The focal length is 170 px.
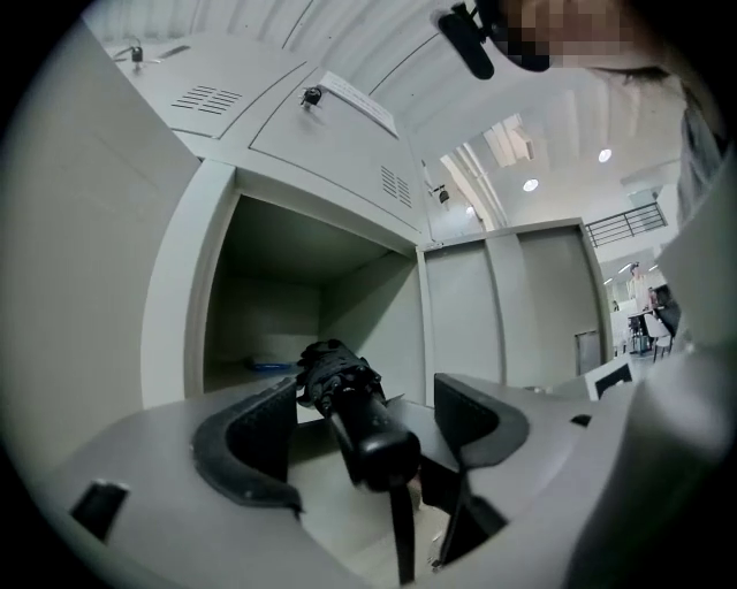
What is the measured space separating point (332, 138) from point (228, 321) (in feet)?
1.529

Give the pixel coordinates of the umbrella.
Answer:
(357, 420)

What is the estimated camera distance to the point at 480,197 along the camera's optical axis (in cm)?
410.2

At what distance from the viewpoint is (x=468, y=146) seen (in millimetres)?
2780

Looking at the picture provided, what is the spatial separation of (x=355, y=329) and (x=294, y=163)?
323mm

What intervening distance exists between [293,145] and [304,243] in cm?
15.6

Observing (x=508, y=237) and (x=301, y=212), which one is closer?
(x=301, y=212)

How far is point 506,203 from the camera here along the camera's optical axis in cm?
423.7

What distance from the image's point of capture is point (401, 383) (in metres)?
0.254

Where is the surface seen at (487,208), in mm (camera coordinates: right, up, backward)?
(3711, 2671, -4499)

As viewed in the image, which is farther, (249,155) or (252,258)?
(252,258)

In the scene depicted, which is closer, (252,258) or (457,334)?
(457,334)

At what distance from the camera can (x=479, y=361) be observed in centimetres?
19.3

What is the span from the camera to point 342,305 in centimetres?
44.3

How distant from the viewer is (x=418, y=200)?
0.964 feet

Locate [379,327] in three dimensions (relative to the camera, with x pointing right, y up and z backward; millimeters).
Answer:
(20, -63, -321)

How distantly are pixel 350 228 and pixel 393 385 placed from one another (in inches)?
9.80

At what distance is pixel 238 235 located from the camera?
9.35 inches
